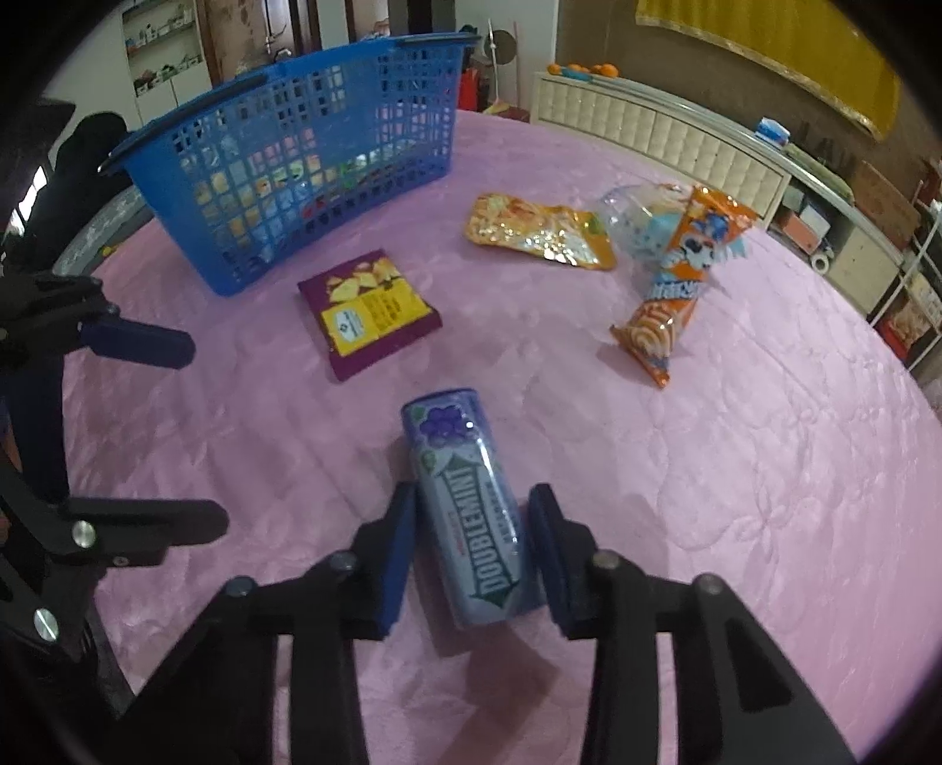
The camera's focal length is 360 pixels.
> what's the real distance the gold-orange packet at pixel column 539, row 233 to the purple-yellow packet at pixel column 368, row 309
1) 67 millimeters 2) 40 millimeters 3) 196 millimeters 4) 115 millimeters
4)
> For a two-finger grasp, how wide is the blue Doublemint gum bottle?
1) 47 millimeters 2) 129 millimeters 3) 29 millimeters 4) 78 millimeters
3)
> Can you see whether the orange wafer pack or the purple-yellow packet at pixel column 368, row 309 is farther from the camera?
1) the orange wafer pack 2) the purple-yellow packet
2)
> Report the depth value at the gold-orange packet at pixel column 539, row 233.
1) 101 millimeters 2) 202 millimeters
2)
